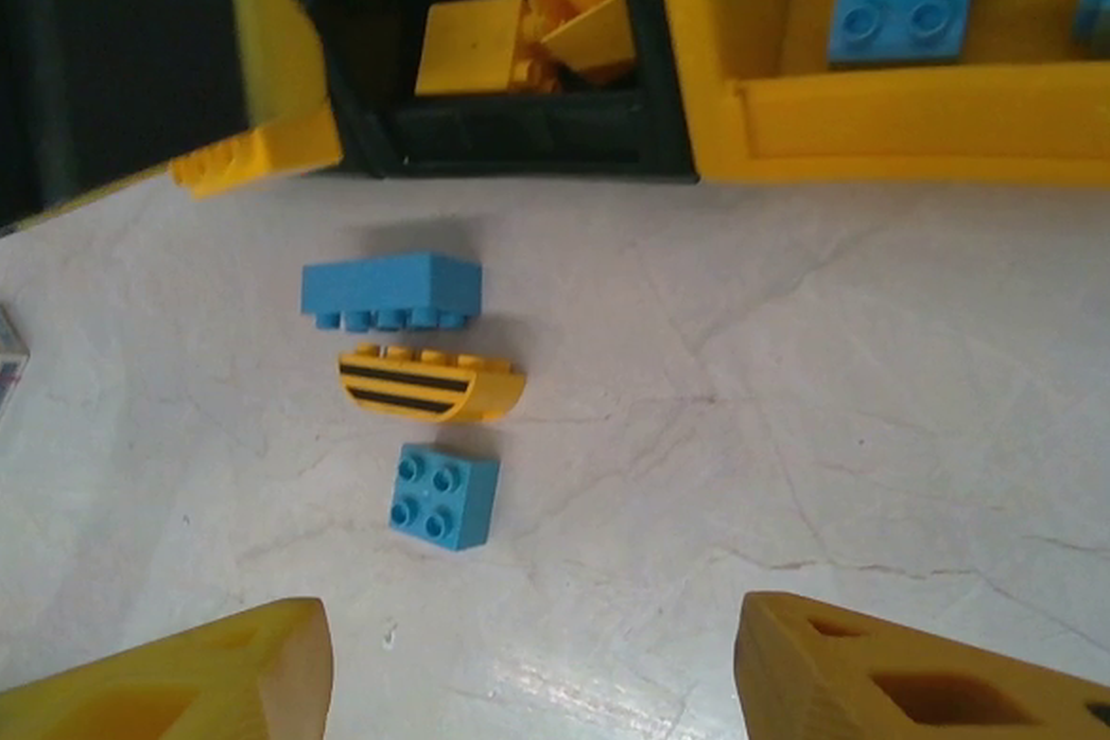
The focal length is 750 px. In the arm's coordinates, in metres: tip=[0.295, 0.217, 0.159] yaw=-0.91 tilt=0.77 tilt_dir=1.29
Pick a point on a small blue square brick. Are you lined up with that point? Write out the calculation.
Small blue square brick: at (445, 491)
Spot straight below the gripper: (779, 532)
Gap right in the picture ≈ -0.107 m
Gap up in the picture ≈ 0.012 m
Picture right, in the arm's axes = (cos(yaw), sin(yaw)) = (cos(-0.91), sin(-0.91)) = (0.614, -0.790)
Picture up, in the arm's axes = (-sin(yaw), cos(yaw)) = (0.790, 0.614)
Move = gap right × picture right + gap up × picture up = -0.107 × (0.614, -0.790) + 0.012 × (0.790, 0.614) = (-0.056, 0.092) m
Target = tip + move = (0.295, 0.217) + (-0.056, 0.092) = (0.239, 0.309) m
Distance to move = √((-0.056)² + 0.092²) = 0.108 m
Lined up (within 0.02 m)? 0.108 ≥ 0.02, so no
